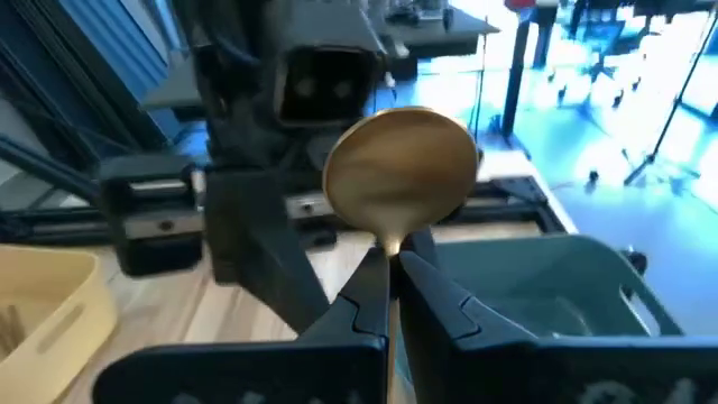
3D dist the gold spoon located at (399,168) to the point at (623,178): 2.3 m
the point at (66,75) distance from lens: 2.3 m
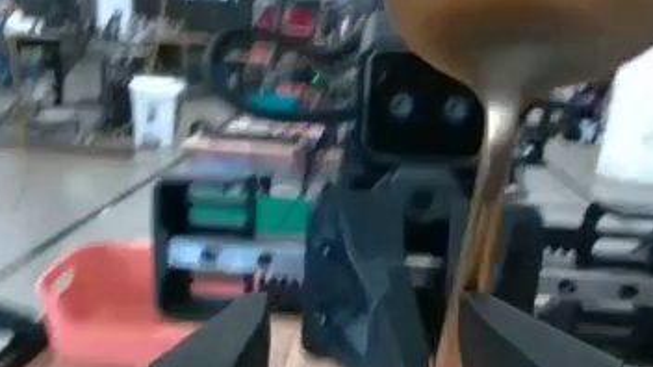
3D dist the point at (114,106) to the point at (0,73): 1.0 m
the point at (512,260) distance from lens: 0.2 m
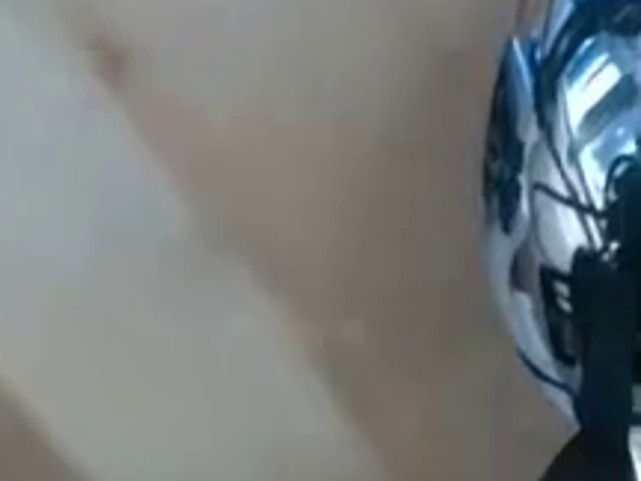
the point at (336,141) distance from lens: 0.1 m
